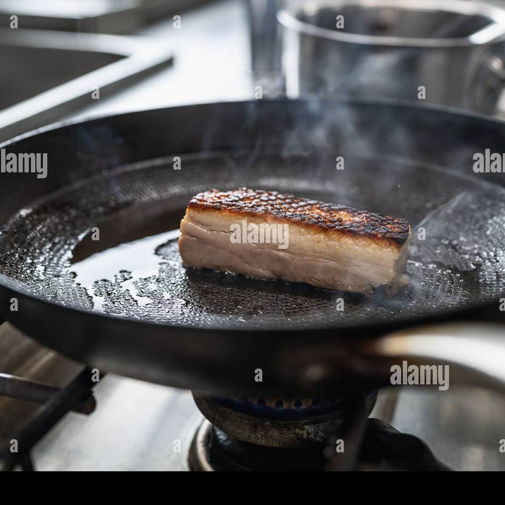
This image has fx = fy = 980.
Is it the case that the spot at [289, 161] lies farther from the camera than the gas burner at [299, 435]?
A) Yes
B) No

A

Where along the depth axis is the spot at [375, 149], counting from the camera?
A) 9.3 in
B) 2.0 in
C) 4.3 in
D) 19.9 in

D

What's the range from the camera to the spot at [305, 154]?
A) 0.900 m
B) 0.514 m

B

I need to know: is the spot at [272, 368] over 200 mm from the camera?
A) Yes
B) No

A

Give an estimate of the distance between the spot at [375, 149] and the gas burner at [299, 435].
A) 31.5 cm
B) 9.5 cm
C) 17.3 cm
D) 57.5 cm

C

